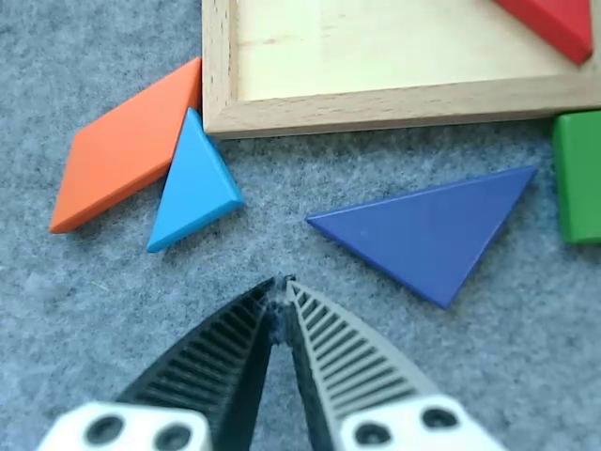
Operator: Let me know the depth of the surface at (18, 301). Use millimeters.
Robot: Roughly 150 millimeters.
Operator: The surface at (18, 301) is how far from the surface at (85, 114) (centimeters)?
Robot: It's about 7.0 centimeters.
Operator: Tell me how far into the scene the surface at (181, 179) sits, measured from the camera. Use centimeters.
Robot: Its depth is about 13.3 centimeters.
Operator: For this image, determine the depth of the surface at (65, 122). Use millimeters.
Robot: About 150 millimeters from the camera.
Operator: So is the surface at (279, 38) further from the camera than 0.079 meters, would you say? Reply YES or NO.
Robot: YES.
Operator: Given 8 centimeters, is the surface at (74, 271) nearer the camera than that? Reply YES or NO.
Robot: NO.
